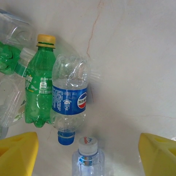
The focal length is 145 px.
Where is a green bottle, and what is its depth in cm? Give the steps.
Location: (39, 91)
Edges: (35, 126), (43, 34)
Size in pixels = √((43 - 35)² + (126 - 34)²) = 92 px
True size ≈ 15.9 cm
Distance from the camera = focal length · true size / size in pixels = 145 · 15.9 / 92 = 25.1 cm
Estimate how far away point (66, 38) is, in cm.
26.0
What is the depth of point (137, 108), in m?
0.219
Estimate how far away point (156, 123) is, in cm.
20.9
